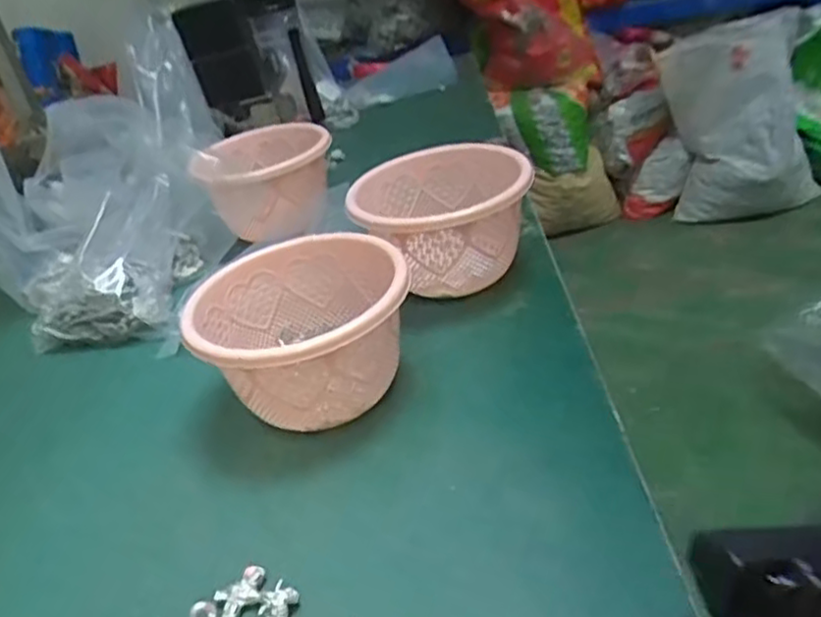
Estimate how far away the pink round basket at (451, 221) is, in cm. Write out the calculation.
Opposite edges: (345, 210), (522, 210)
Actual size ≈ 15.2 cm
Size in the image = 522 − 345 = 177 px
Focal length ≈ 700 px
Distance from the camera = focal length × actual size ÷ size in the image = 700 × 15.2 ÷ 177 = 60.1 cm
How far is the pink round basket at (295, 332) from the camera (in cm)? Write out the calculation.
Opposite edges: (180, 332), (399, 332)
Actual size ≈ 14.9 cm
Size in the image = 399 − 180 = 219 px
Distance from the camera = focal length × actual size ÷ size in the image = 700 × 14.9 ÷ 219 = 47.6 cm
